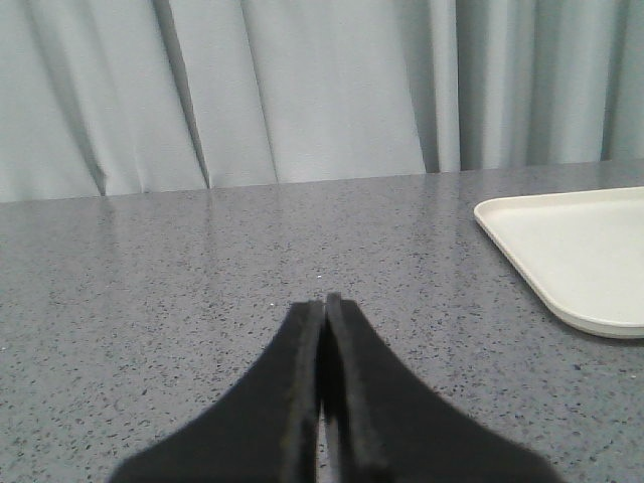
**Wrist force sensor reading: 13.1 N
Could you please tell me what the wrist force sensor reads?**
The wrist force sensor reads 13.1 N.

**Between the surface at (x=587, y=182) and the plate at (x=574, y=252), how far is it? (in centimeters) Round it. Answer in JSON.**
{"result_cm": 19}

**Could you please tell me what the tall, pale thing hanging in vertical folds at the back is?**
A curtain

**Between the surface at (x=174, y=328) and the plate at (x=574, y=252), what's closest to the camera? Answer in JSON.**
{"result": "surface at (x=174, y=328)"}

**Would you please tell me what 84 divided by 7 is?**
84 divided by 7 is 12.

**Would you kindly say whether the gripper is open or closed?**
The gripper appears to be closed, with its dark fingers together.

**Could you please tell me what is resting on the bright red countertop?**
The countertop isn't red; it is a speckled grey surface, with a flat cream-coloured item on it.

